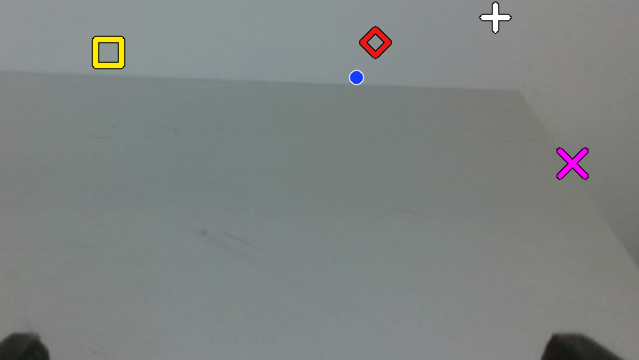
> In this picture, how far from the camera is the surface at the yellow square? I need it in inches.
The range from the camera to the surface at the yellow square is 24.4 in.
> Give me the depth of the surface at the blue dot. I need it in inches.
The surface at the blue dot sits 25.5 in from the camera.
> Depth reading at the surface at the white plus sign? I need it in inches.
Relative to the camera, the surface at the white plus sign sits at a depth of 25.0 in.
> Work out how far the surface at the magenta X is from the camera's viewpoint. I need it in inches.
Seen from the camera, the surface at the magenta X lies at a depth of 27.6 in.
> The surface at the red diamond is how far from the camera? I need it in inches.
From the lens, the surface at the red diamond is about 25.1 in away.
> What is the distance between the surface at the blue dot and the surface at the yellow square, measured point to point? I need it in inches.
In the real scene, the surface at the blue dot and the surface at the yellow square are separated by 7.6 in, point to point.
